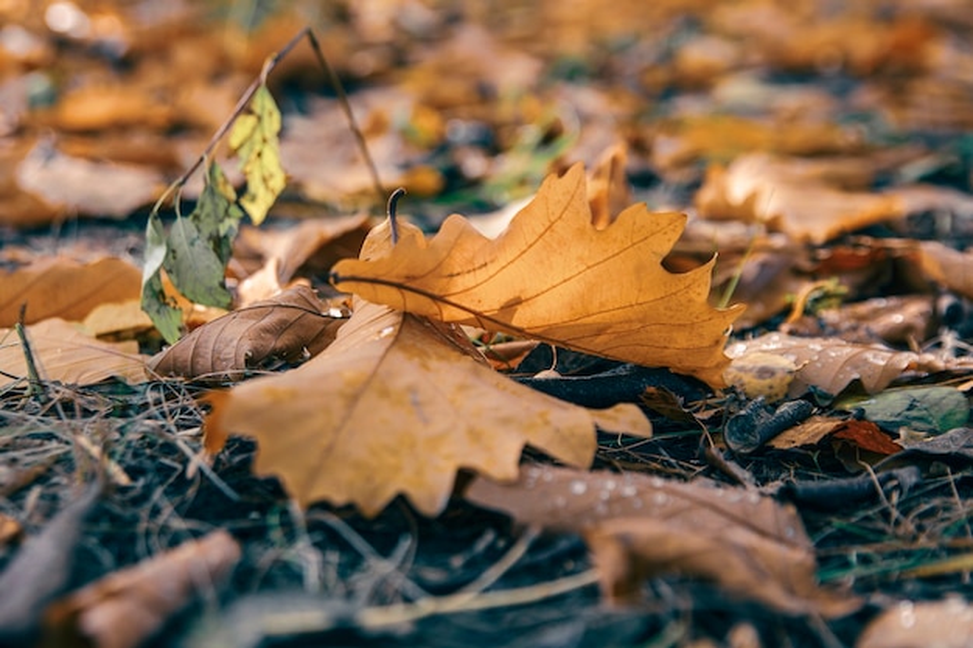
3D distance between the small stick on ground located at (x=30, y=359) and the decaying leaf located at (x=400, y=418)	10.1cm.
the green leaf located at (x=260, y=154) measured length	3.8cm.
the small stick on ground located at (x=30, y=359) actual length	2.5cm.
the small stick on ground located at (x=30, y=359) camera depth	34.5cm.
